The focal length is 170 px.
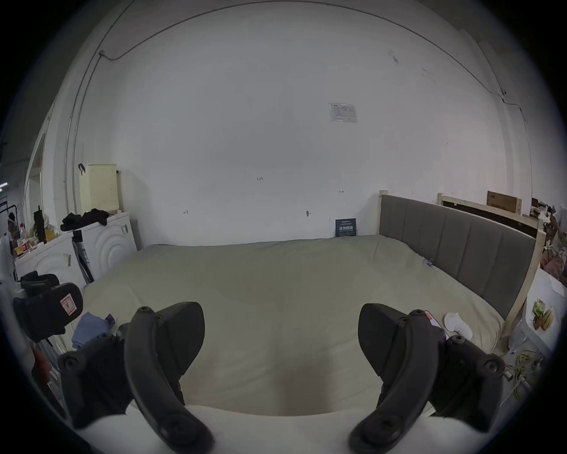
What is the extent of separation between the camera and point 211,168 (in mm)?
1149

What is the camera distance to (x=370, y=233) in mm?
1297

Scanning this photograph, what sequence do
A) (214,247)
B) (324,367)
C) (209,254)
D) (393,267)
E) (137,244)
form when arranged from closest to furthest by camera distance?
(324,367) < (393,267) < (209,254) < (214,247) < (137,244)

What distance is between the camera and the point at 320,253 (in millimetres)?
959

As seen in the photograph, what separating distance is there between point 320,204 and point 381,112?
995 millimetres

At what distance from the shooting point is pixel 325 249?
1013 mm

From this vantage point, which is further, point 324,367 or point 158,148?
point 158,148

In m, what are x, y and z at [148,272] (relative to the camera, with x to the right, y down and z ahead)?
(-0.778, 0.259, 0.742)

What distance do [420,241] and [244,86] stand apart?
5.262ft

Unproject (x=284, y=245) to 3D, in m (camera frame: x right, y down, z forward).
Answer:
(0.004, 0.122, 1.131)

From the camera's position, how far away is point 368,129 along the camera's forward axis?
1089 millimetres

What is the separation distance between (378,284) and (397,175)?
1075mm

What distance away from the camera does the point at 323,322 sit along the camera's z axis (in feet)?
1.516

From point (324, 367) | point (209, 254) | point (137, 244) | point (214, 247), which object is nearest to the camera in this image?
point (324, 367)

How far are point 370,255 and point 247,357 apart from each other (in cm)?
78.1

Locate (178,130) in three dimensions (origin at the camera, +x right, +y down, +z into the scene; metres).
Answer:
(-0.863, -0.792, 1.053)

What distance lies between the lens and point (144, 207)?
1.198 metres

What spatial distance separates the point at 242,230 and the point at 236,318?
838 mm

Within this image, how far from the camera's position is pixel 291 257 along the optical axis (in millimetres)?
930

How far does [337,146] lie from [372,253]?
810mm

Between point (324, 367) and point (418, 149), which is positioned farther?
point (418, 149)

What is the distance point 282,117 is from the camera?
107.0 centimetres

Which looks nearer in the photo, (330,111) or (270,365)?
(270,365)
